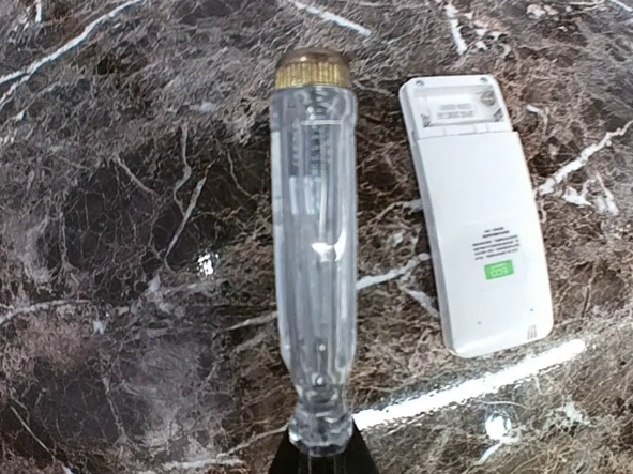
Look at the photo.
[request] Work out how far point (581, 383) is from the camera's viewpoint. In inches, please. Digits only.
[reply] 6.2
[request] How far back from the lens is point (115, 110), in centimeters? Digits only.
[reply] 18.6
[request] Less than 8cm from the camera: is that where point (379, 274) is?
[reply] No
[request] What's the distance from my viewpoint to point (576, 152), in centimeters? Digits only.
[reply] 17.3
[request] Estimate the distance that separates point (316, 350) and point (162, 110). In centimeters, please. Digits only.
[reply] 16.4
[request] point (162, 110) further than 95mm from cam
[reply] Yes
